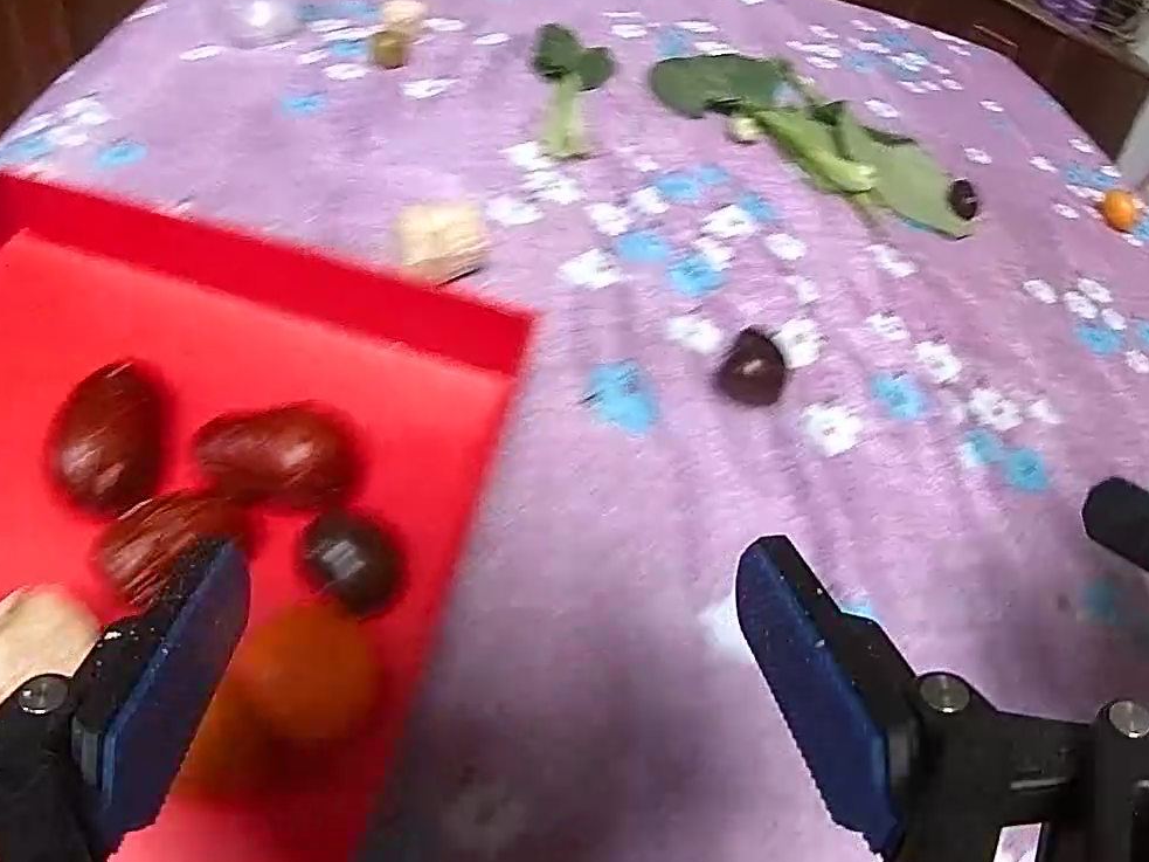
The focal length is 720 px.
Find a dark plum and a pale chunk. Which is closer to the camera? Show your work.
Dark plum: at (352, 557), depth ≈ 17.2 cm
Pale chunk: at (442, 239), depth ≈ 26.3 cm
Comparison: 17.2 < 26.3
Answer: dark plum
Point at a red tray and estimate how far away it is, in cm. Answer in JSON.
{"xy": [311, 295], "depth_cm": 24.0}
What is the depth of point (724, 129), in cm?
38.8
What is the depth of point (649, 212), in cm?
31.5
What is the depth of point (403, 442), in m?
0.222
